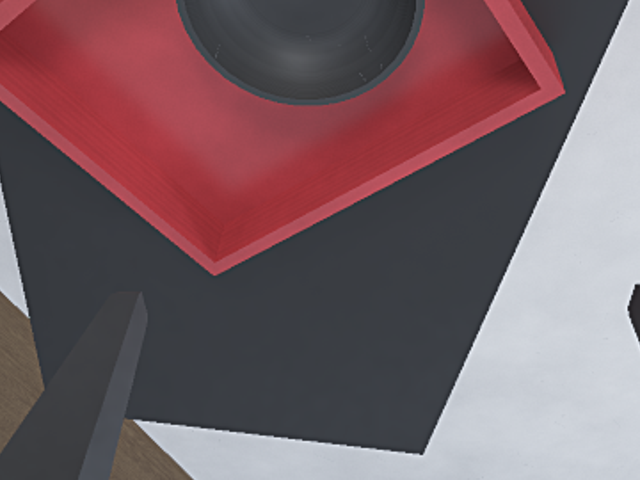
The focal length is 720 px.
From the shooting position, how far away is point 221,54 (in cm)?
26.9

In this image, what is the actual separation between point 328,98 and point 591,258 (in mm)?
174

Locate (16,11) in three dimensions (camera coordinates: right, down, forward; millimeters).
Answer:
(-107, -81, 256)

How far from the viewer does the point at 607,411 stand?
0.456m

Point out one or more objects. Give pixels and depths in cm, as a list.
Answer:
- tray [221, 139]: 32.2 cm

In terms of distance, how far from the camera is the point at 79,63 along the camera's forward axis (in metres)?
0.300

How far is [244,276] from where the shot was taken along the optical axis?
0.389 m

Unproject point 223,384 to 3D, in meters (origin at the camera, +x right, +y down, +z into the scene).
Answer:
(-0.061, 0.091, 0.461)

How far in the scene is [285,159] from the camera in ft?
1.072

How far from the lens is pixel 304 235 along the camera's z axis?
0.364 metres

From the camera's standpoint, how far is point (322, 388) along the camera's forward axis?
0.457 m

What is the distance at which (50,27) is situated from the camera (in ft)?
0.948

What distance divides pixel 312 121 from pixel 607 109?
127 millimetres
